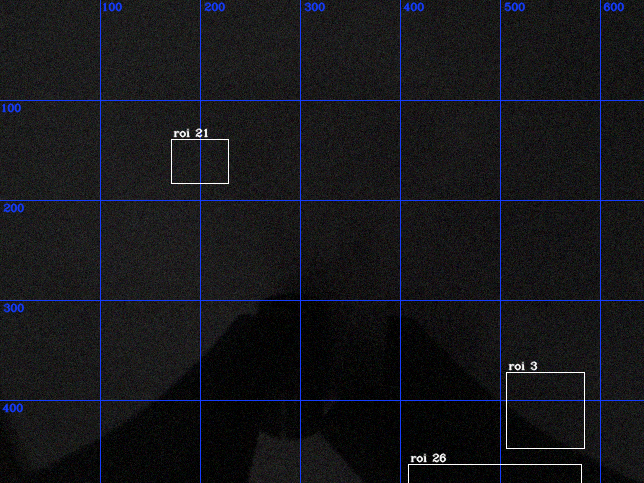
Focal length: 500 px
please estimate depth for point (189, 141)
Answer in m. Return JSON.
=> {"value_m": 0.138}
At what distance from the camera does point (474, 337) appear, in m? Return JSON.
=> {"value_m": 0.116}
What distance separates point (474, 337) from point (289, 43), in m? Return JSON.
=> {"value_m": 0.084}
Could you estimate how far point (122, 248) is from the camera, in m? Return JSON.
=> {"value_m": 0.153}
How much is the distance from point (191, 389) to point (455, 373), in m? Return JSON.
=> {"value_m": 0.046}
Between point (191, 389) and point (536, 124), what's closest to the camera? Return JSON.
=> {"value": "point (191, 389)"}
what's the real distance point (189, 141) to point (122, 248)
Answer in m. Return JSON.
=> {"value_m": 0.042}
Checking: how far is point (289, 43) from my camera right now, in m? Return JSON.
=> {"value_m": 0.123}
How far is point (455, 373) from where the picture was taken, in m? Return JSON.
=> {"value_m": 0.089}
